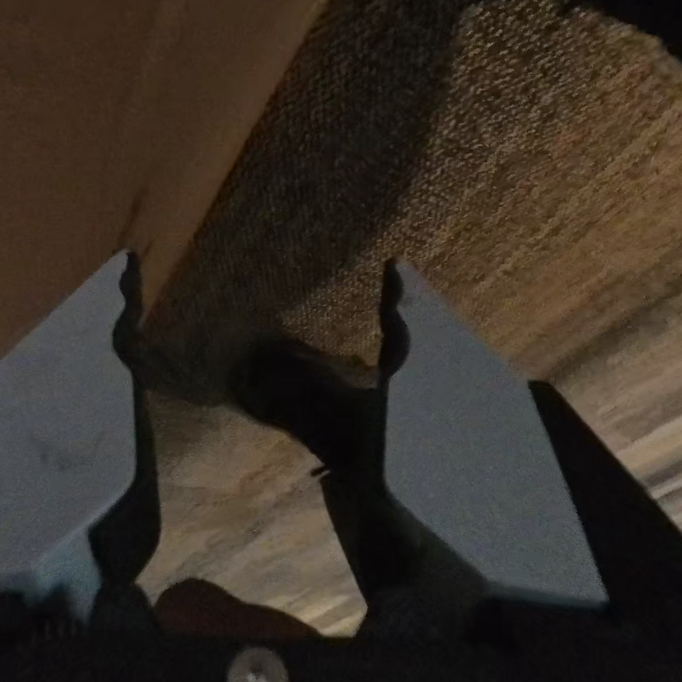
Q: Which one is more distant from the lens: point [580, 301] or point [140, 377]?
A: Point [580, 301].
Q: distance camera point [428, 34]
A: About 40.1 cm.
Q: How far into the scene is point [132, 257], counting from the camera?
A: About 12.1 cm.
Q: What is the depth value of point [304, 311]?
A: About 61.6 cm.
